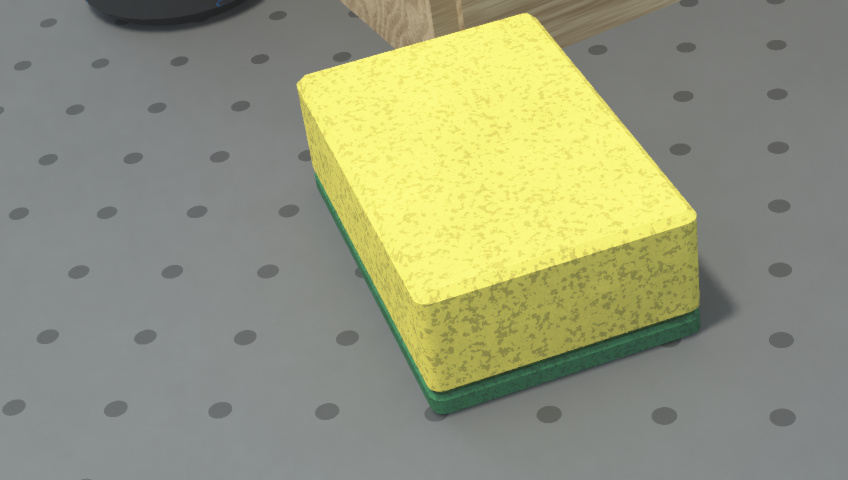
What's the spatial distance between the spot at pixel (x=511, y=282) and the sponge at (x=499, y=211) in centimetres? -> 2.3 cm
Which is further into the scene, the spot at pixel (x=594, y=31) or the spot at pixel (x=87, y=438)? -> The spot at pixel (x=594, y=31)
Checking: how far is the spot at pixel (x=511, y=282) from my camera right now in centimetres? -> 38.1 cm
